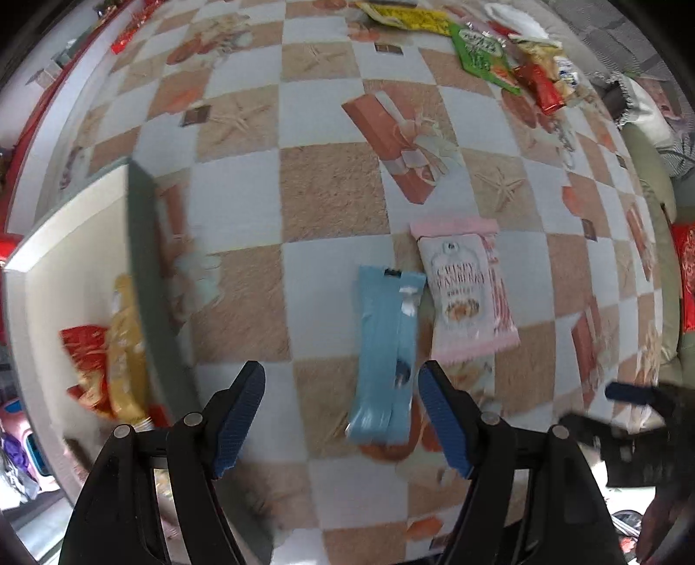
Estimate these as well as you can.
the spot at column 400, row 127 depth from viewpoint (meters): 0.159
the spot at column 514, row 342 depth from viewpoint (meters): 0.137
the spot at column 246, row 499 depth from viewpoint (meters): 0.139
the spot at column 230, row 420 depth from viewpoint (meters): 0.075
the spot at column 323, row 403 depth from viewpoint (meters): 0.146
the spot at column 343, row 136 depth from viewpoint (meters): 0.156
depth reading for the spot at column 156, row 352 (meters): 0.113
point-to-point distance the spot at column 156, row 352–the spot at column 514, row 342 (meters): 0.204
